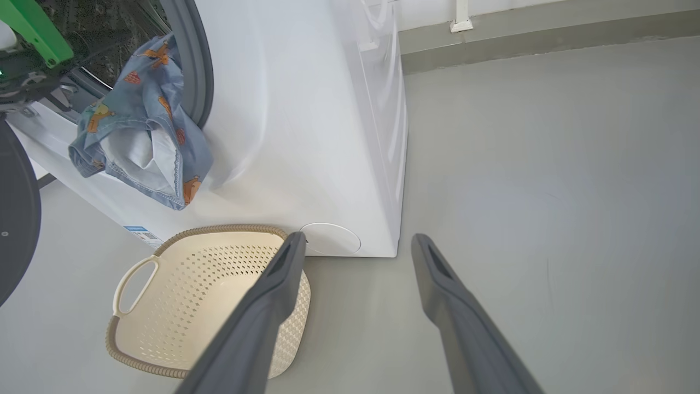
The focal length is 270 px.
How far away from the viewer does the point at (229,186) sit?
The camera is 36.3cm from the point at (229,186).
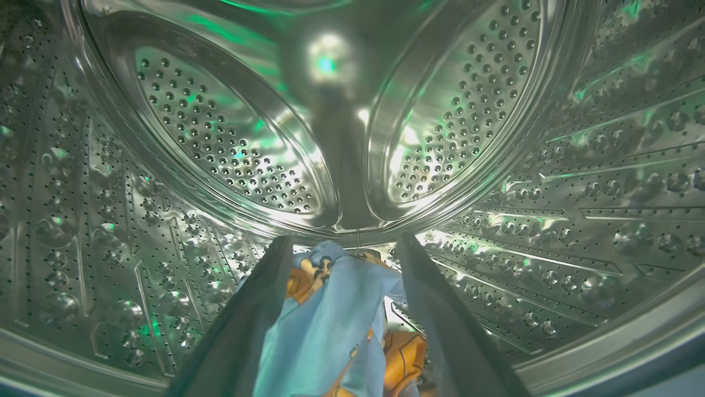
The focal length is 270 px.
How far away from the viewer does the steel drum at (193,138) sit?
The camera is 28.3cm from the steel drum at (193,138).
